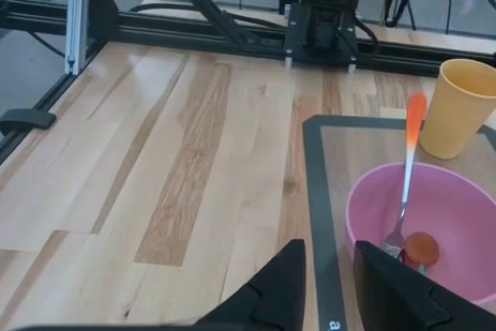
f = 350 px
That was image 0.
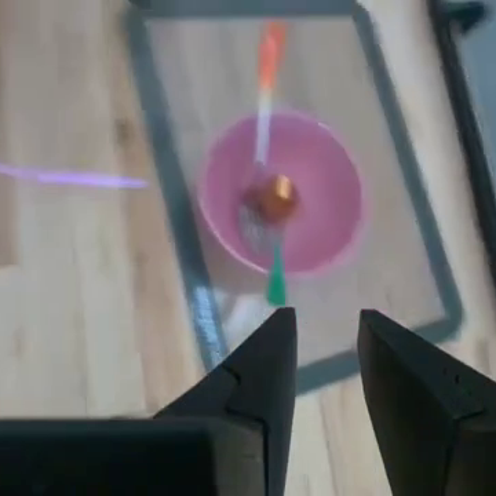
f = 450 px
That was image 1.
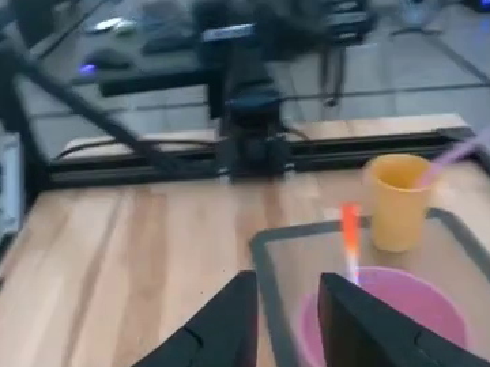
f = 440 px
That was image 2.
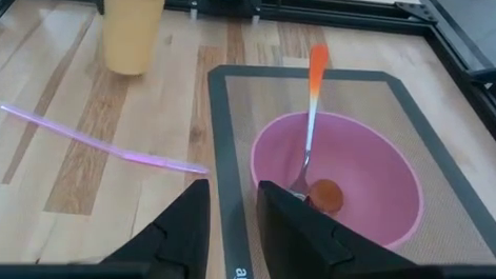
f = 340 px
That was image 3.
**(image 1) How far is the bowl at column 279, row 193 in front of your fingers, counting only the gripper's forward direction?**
33.5 cm

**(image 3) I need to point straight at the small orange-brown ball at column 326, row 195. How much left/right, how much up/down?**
right 11.5 cm / down 12.3 cm

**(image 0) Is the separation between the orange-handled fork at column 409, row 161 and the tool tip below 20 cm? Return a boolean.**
false

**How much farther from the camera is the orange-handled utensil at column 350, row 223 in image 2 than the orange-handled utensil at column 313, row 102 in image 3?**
11.1 cm

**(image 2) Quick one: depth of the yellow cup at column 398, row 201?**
51.1 cm

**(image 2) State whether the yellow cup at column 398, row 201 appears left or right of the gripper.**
right

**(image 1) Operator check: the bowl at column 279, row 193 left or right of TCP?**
left

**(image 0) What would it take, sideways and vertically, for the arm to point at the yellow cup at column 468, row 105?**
right 18.1 cm / up 1.4 cm

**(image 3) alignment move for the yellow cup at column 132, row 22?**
left 9.4 cm / up 4.0 cm

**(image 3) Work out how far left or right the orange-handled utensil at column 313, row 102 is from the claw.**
right 10.1 cm

